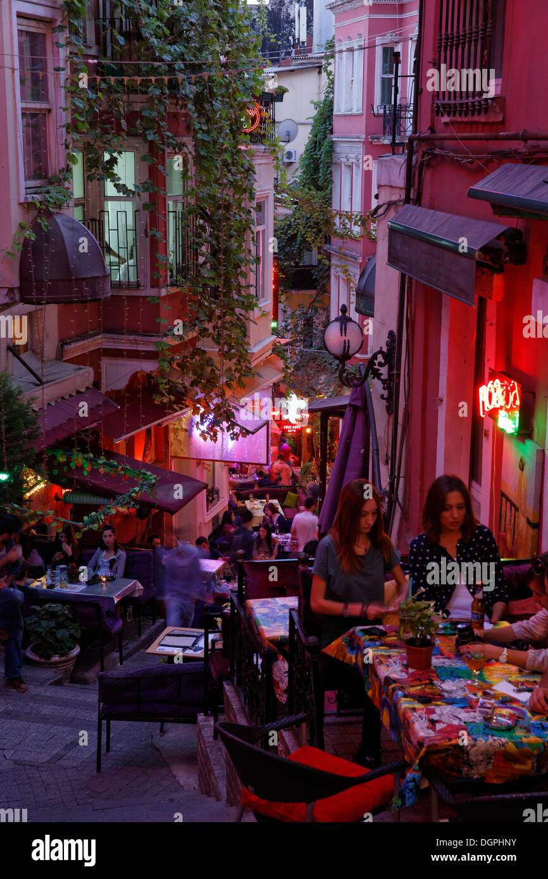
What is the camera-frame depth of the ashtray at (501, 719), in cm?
403.5
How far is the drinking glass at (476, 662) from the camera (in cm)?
451.2
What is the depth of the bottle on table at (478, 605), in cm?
530.1
